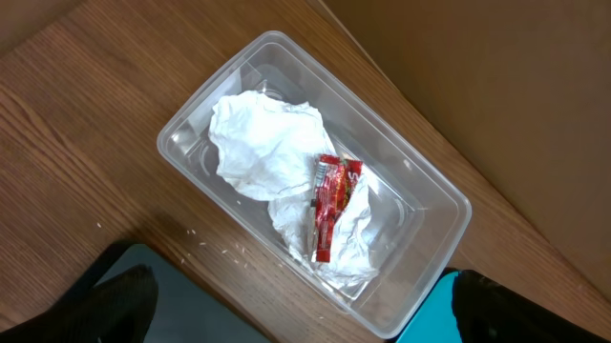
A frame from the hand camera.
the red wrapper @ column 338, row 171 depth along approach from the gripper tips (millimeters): 290
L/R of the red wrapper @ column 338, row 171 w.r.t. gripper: right
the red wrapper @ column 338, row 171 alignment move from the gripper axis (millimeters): right 41, down 104
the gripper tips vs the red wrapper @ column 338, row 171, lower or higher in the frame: lower
